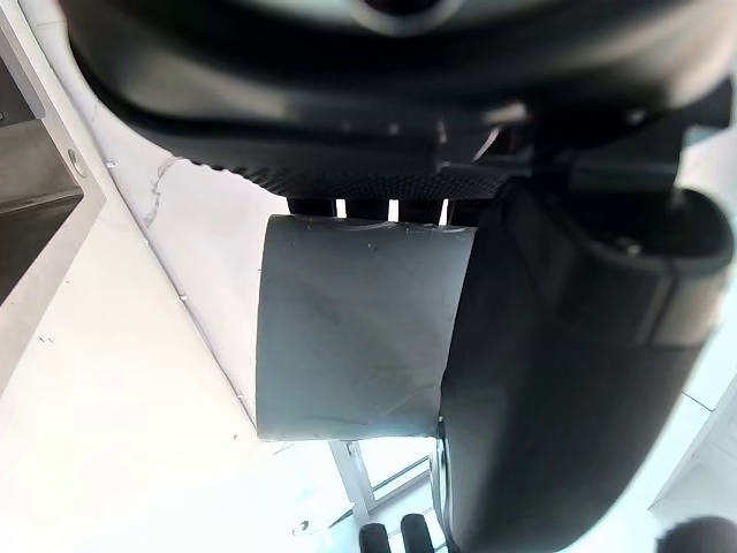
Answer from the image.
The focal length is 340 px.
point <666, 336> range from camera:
4.4 cm
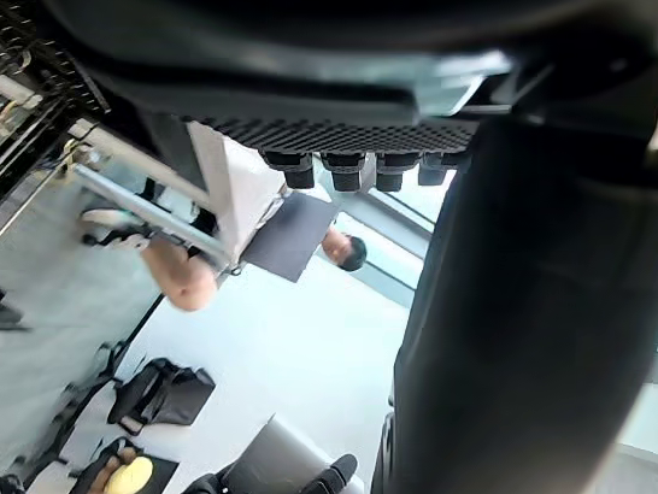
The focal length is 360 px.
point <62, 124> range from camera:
59.0 cm
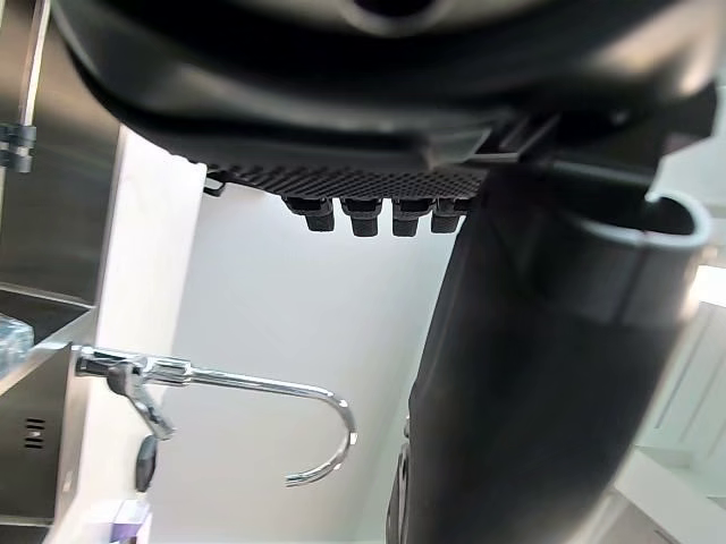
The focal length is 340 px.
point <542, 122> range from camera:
4.7 cm
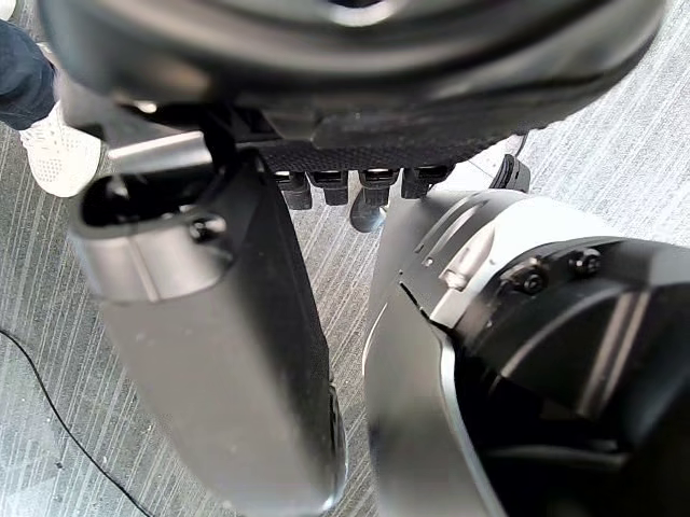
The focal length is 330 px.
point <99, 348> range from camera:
74.6 cm
